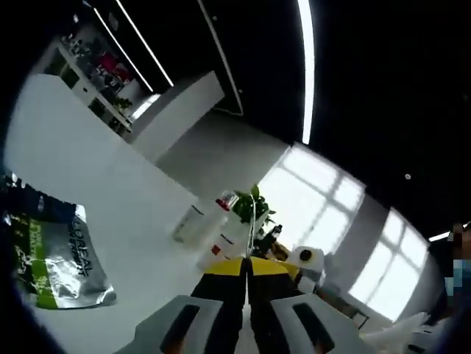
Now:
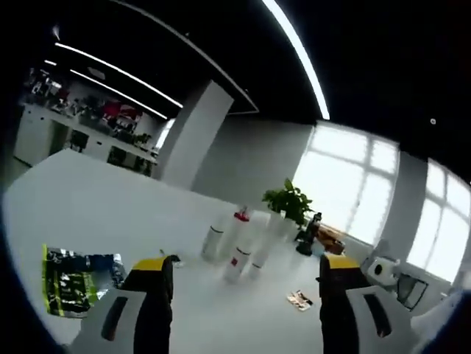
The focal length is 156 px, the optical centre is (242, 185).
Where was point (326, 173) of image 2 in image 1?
[288, 192]
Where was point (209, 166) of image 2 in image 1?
[177, 152]
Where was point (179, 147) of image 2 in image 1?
[157, 123]
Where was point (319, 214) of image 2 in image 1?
[280, 226]
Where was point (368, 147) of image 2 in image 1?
[335, 181]
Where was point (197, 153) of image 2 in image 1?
[171, 136]
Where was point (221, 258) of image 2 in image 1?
[192, 243]
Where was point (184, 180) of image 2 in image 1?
[151, 155]
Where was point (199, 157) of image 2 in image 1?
[171, 140]
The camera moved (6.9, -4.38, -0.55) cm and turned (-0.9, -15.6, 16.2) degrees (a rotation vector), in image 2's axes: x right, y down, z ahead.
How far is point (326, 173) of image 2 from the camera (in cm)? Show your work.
Same point in image 1: (288, 192)
Lens distortion: too large to triangulate
Estimated depth ≈ 222.5 cm
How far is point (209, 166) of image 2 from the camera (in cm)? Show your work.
Same point in image 1: (177, 152)
Lens distortion: too large to triangulate
Estimated depth ≈ 362.9 cm
